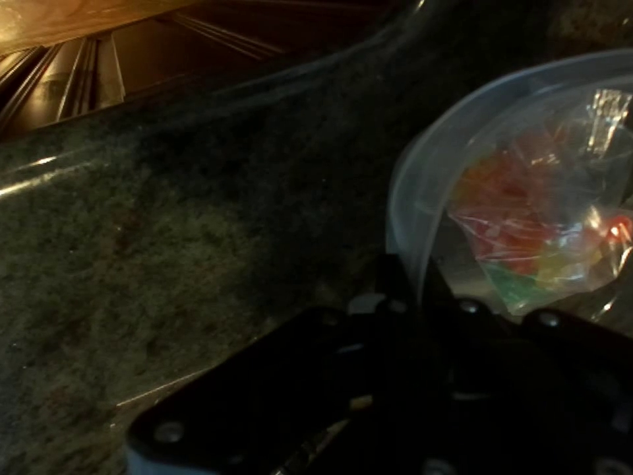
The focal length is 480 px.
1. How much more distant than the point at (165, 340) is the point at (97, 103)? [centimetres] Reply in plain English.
The point at (97, 103) is farther from the camera than the point at (165, 340) by 13.7 cm.
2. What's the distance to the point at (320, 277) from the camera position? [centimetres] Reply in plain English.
The distance between the lens and the point at (320, 277) is 26.9 cm.
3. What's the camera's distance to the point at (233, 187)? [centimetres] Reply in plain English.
The point at (233, 187) sits 22.7 cm from the camera.
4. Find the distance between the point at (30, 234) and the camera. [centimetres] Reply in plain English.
The distance between the lens and the point at (30, 234) is 20.2 cm.
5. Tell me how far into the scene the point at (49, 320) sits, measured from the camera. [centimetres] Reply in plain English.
In camera coordinates, the point at (49, 320) has a depth of 22.1 cm.
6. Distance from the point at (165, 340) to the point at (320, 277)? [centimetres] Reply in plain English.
Measured point to point, the point at (320, 277) and the point at (165, 340) are 8.8 cm apart.
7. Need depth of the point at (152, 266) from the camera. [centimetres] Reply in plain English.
The z-distance from the camera to the point at (152, 266) is 22.9 cm.
